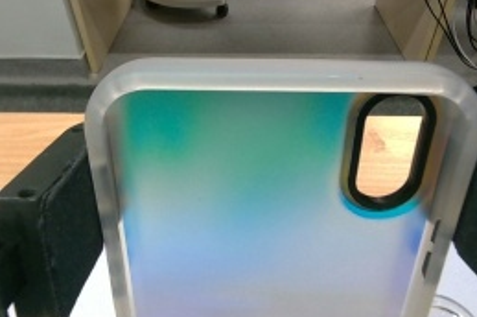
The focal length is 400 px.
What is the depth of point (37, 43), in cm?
136.4
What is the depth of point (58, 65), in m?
1.418
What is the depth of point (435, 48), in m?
1.375
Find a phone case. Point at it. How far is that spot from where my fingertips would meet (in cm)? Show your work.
Where the fingertips would meet: pixel (268, 136), depth ≈ 11.2 cm
Phone case: pixel (253, 253), depth ≈ 8.5 cm
Ahead = object depth − fingertip depth = 8.5 − 11.2 = -2.7 cm
Right of the fingertips ≈ -0.5 cm
Down from the fingertips ≈ 2.3 cm
Distance = √(ahead² + right² + down²) = √((-2.7)² + (-0.5)² + 2.3²) = 3.6 cm
